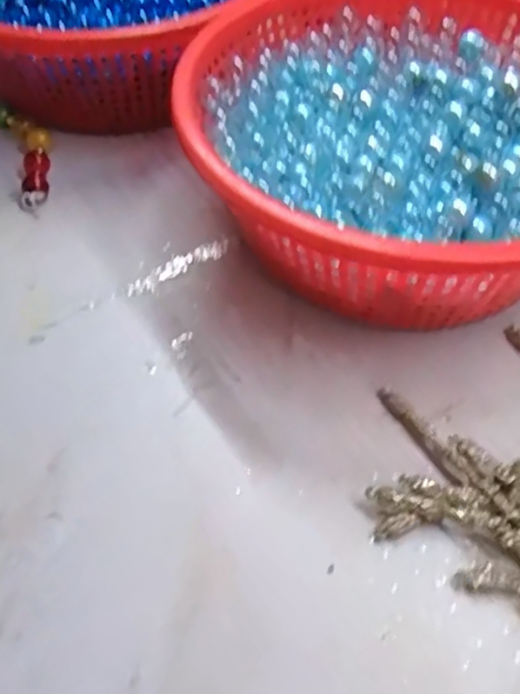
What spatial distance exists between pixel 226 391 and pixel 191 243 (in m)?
0.146

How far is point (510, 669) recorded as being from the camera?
1.272 ft

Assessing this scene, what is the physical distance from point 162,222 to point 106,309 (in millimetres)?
101

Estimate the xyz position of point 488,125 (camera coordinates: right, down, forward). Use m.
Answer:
(0.192, -0.186, 0.555)

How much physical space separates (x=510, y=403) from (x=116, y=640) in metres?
0.290

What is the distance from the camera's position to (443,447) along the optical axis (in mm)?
455

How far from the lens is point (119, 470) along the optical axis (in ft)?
1.508

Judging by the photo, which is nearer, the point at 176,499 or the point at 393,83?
the point at 176,499

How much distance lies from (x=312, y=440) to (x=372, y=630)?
122 millimetres

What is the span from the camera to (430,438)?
463 mm

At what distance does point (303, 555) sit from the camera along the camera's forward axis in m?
0.428

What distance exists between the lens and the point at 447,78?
0.584 m

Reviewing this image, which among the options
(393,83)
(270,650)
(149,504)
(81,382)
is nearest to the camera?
(270,650)

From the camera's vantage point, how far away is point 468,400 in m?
0.484

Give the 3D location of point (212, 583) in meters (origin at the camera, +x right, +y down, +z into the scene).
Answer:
(-0.027, 0.136, 0.421)

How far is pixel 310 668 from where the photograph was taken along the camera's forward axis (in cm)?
39.2

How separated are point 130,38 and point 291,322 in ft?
0.904

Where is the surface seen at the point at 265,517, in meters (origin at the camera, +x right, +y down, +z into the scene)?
(0.004, 0.105, 0.444)

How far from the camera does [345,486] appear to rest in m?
0.454

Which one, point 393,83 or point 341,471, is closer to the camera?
point 341,471

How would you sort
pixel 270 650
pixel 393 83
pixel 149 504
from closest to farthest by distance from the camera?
pixel 270 650 → pixel 149 504 → pixel 393 83

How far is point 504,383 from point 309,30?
14.12 inches

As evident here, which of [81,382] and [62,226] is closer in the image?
[81,382]
